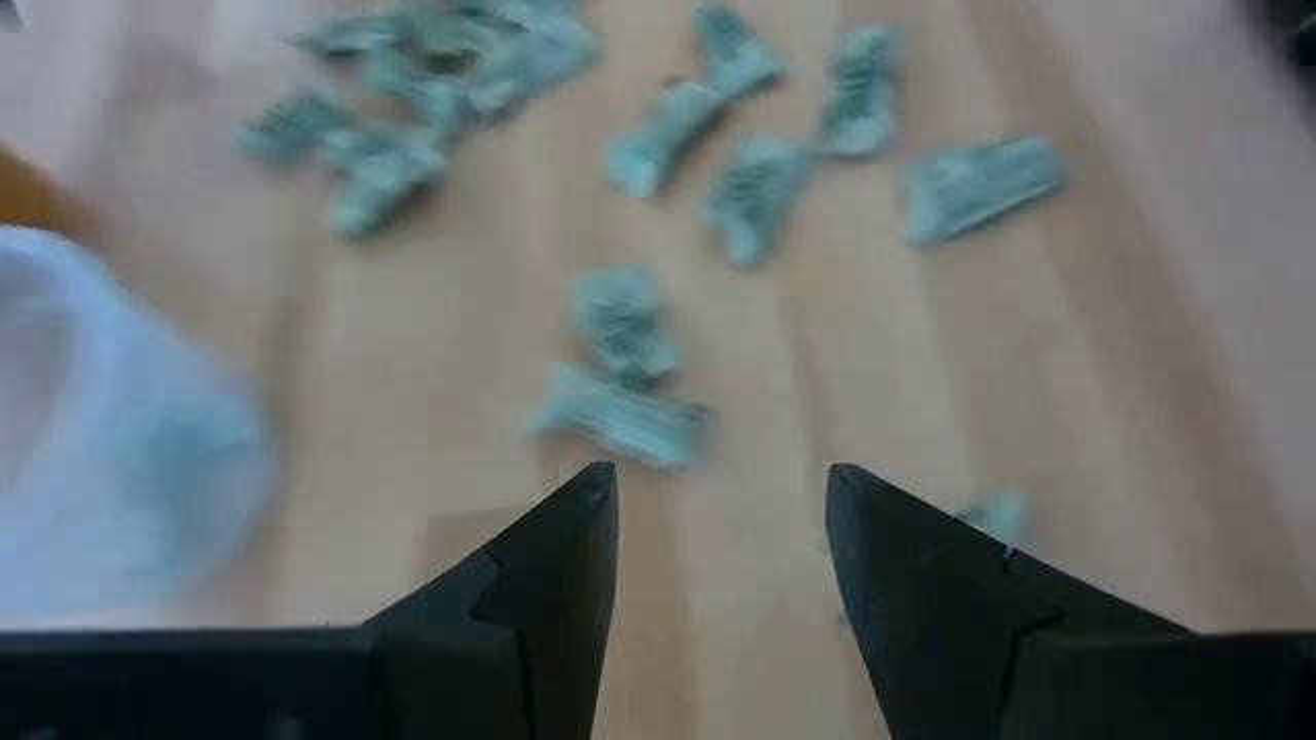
If this photo were flipped left to right, which half would the translucent bin cup appear in, right or left? right
Dragging the translucent bin cup to the right in the image: away from the centre or toward the centre? toward the centre
With y pointing up, when moving the mouse from the translucent bin cup to the stray sachet seen at [975, 181], is the vertical offset negative or positive? positive
